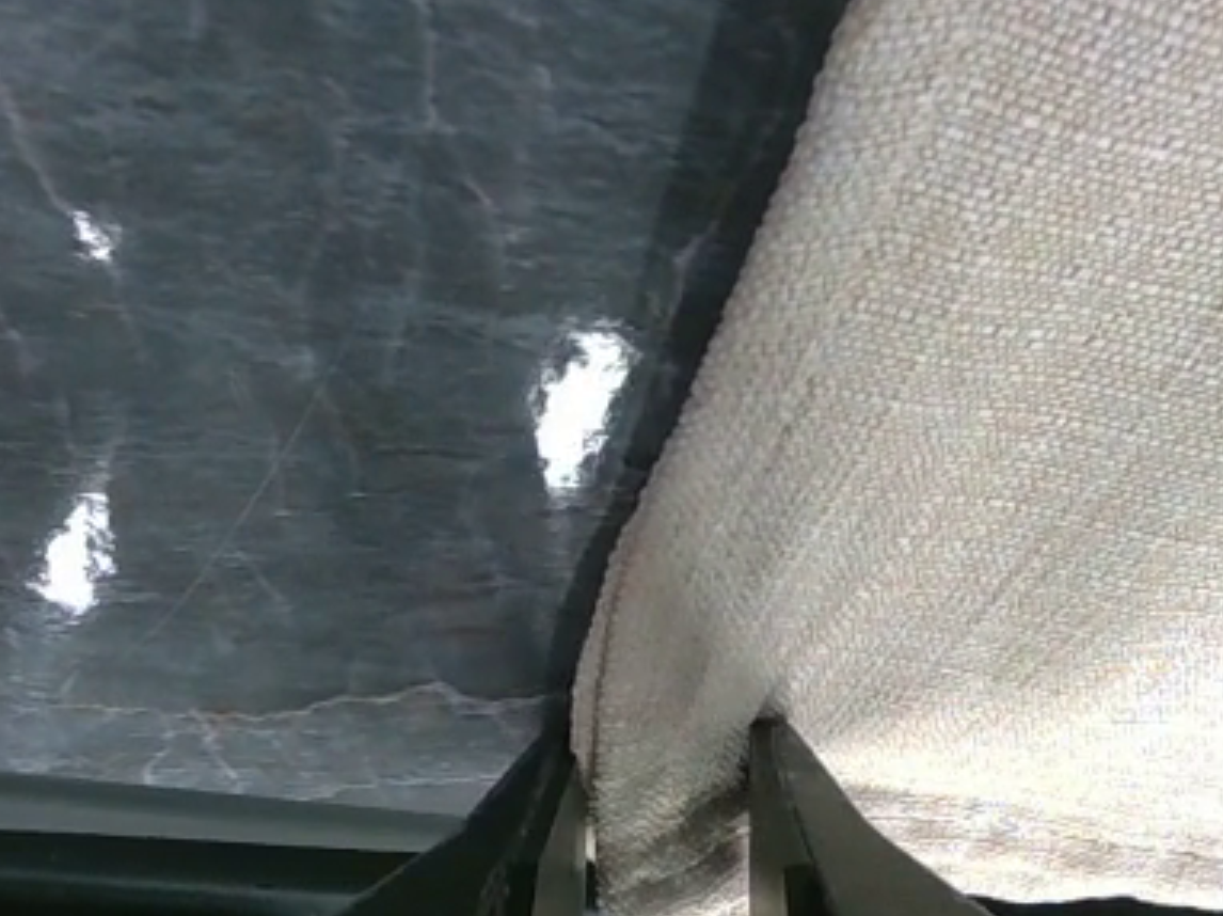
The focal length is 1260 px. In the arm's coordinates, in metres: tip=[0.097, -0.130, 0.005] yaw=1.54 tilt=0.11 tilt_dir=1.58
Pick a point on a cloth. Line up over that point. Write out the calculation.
Cloth: at (1166, 475)
Going straight down, the gripper lands at: (664, 758)
Gap right in the image ~ 0.047 m
Gap up in the image ~ 0.046 m
Image right, in the arm's axes = (cos(yaw), sin(yaw)) = (cos(1.54), sin(1.54)) = (0.031, 1.000)
Image up, in the arm's axes = (-sin(yaw), cos(yaw)) = (-1.000, 0.031)
Move = gap right * image right + gap up * image up = 0.047 * (0.031, 1.000) + 0.046 * (-1.000, 0.031) = (-0.045, 0.048) m
Target = tip + move = (0.097, -0.130) + (-0.045, 0.048) = (0.052, -0.082) m
Distance to move = sqrt((-0.045)**2 + 0.048**2) = 0.066 m
Lined up before the move (within 0.02 m)? 0.066 >= 0.02, so no
